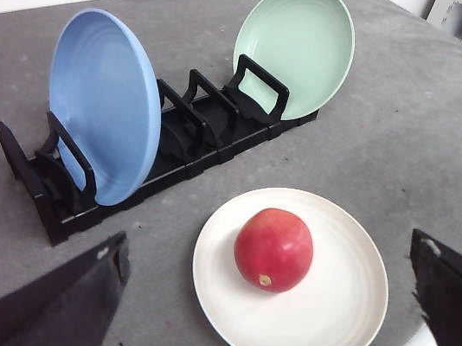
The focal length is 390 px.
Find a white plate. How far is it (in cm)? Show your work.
Position in the image: (331, 315)
Opposite edges: (193, 272), (385, 272)
Apparent size = 385 − 193 = 192 px
Actual size ≈ 20.5 cm
Distance from the camera = focal length × actual size / apparent size = 390 × 20.5 / 192 = 41.6 cm
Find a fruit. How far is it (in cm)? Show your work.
Position in the image: (273, 244)
Opposite edges: (258, 286), (289, 213)
Apparent size = √((289 − 258)² + (286 − 213)²) = 79 px
Actual size ≈ 7.6 cm
Distance from the camera = focal length × actual size / apparent size = 390 × 7.6 / 79 = 37.5 cm
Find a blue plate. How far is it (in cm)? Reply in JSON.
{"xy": [105, 100], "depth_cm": 44.1}
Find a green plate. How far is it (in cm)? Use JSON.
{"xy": [297, 32], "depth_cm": 60.1}
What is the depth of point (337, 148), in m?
0.591
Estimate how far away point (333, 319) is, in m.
0.397
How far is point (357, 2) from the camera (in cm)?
100.1
